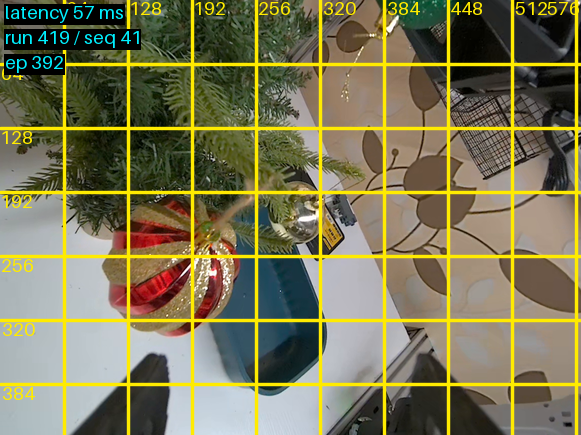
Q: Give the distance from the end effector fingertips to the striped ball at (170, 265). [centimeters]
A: 9.9 cm
